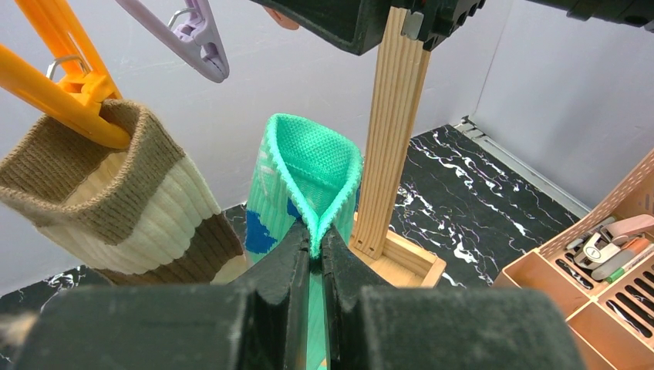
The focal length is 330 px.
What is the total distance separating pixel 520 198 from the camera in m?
0.633

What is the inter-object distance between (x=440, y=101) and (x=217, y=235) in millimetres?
700

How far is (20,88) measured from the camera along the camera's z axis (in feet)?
0.289

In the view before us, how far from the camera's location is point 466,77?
0.733 metres

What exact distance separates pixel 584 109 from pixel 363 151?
0.410 meters

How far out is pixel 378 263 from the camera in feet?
1.756

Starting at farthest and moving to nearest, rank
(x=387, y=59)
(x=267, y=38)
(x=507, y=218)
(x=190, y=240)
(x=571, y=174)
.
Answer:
(x=571, y=174), (x=507, y=218), (x=267, y=38), (x=387, y=59), (x=190, y=240)

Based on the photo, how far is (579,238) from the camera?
54.3cm

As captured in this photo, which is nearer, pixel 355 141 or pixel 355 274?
pixel 355 274

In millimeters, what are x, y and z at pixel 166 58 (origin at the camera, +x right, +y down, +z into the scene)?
(-201, -170, 431)

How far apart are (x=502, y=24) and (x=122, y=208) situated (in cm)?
78.7

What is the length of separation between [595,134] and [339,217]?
2.228ft

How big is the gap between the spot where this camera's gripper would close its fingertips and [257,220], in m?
0.028

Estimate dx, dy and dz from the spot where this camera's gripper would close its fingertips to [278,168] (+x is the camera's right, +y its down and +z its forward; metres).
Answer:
(-0.014, -0.026, -0.017)

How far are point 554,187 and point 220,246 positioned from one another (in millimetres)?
723

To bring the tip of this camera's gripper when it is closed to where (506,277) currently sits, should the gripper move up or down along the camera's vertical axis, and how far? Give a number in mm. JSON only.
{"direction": "down", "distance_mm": 97}

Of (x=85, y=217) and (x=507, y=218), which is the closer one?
(x=85, y=217)

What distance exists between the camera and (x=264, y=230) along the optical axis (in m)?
0.155

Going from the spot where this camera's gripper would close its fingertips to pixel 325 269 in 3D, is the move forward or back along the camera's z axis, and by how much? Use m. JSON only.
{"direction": "back", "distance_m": 0.059}

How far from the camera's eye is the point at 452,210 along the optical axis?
61.6cm

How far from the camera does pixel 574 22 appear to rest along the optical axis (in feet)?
1.835

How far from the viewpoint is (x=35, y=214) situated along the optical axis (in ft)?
0.330

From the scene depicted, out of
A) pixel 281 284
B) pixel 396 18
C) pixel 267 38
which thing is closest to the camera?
pixel 281 284

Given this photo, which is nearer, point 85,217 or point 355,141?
point 85,217

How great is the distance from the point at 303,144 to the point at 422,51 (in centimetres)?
18.6

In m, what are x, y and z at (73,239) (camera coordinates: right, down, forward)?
(-0.084, 0.017, 0.112)

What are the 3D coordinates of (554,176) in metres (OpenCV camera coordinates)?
(0.491, -0.024, 0.695)
